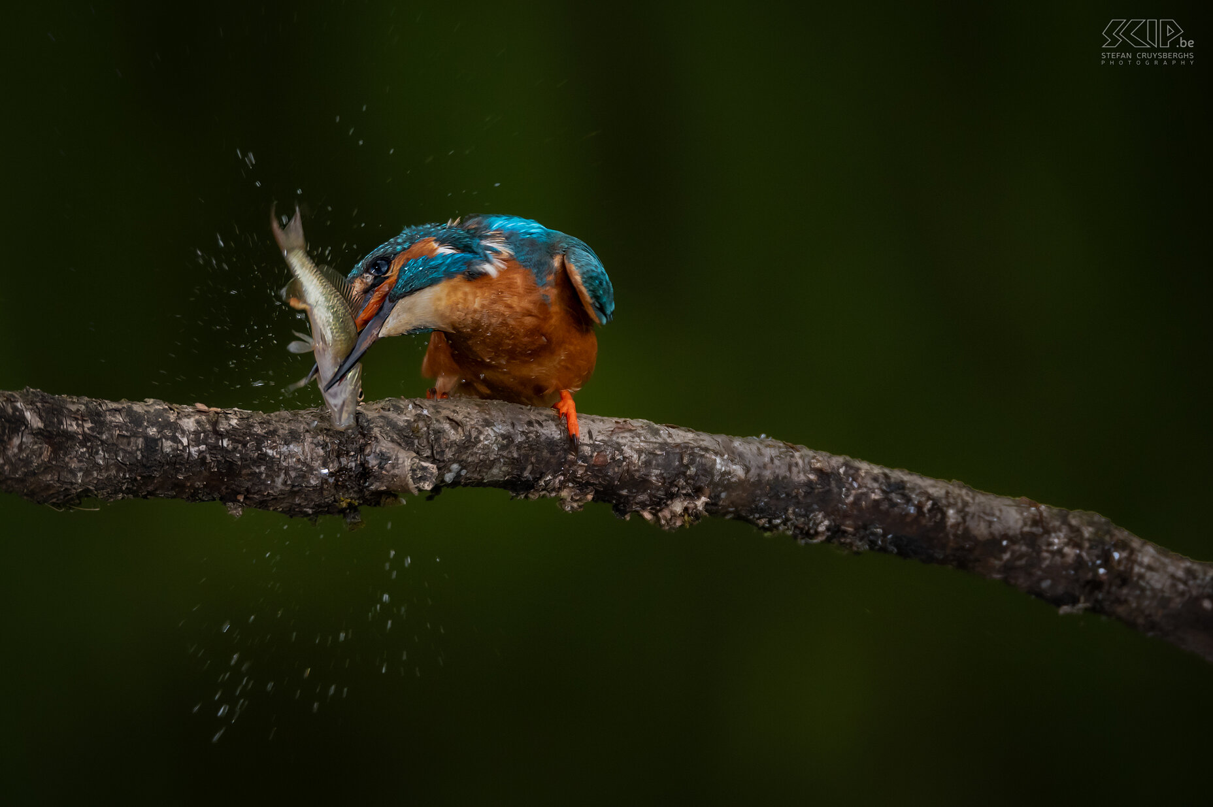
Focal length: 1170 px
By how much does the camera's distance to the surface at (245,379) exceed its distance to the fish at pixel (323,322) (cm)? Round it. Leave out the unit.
19

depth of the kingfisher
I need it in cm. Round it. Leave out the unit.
39

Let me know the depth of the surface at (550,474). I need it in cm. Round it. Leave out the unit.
37

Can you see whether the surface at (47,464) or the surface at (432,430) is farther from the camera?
surface at (432,430)

